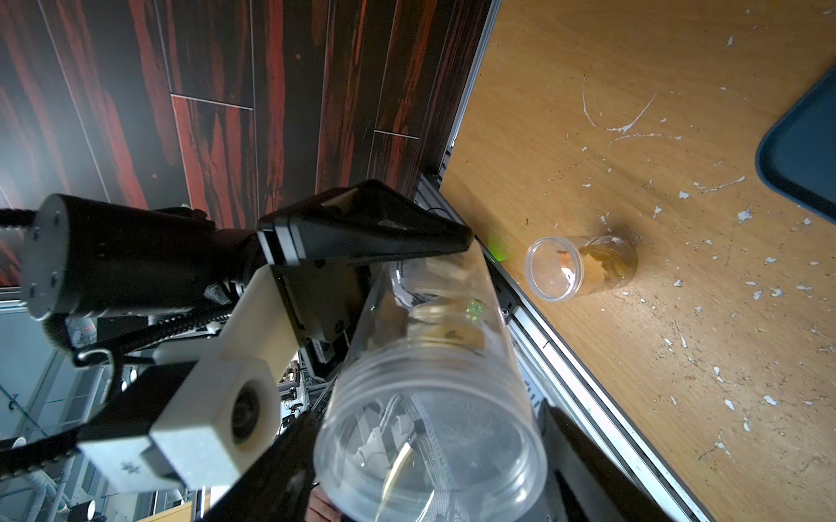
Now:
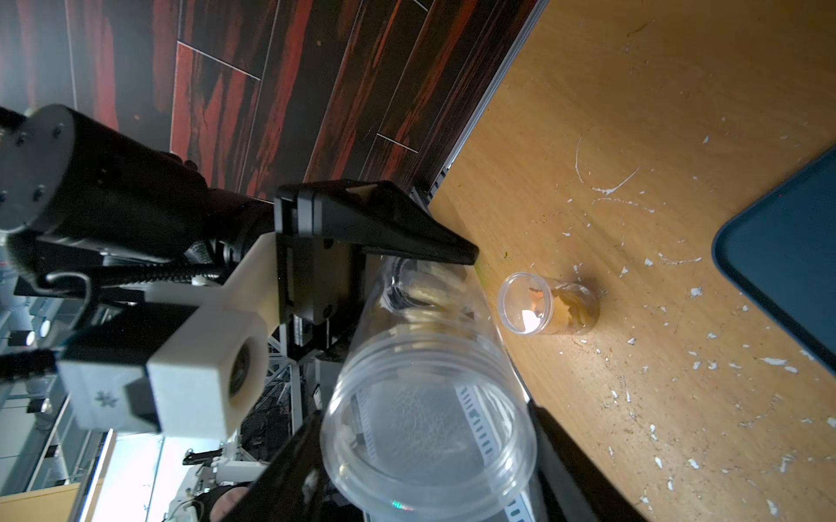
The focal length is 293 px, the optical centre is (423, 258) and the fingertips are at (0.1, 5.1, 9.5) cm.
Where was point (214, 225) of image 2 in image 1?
[220, 266]
